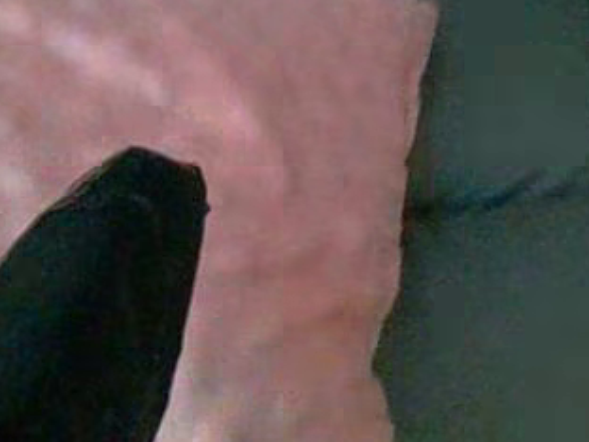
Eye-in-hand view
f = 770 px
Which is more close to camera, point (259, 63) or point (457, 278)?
point (259, 63)
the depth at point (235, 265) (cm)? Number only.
19.9
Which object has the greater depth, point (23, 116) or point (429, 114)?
point (429, 114)
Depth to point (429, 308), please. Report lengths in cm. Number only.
28.1
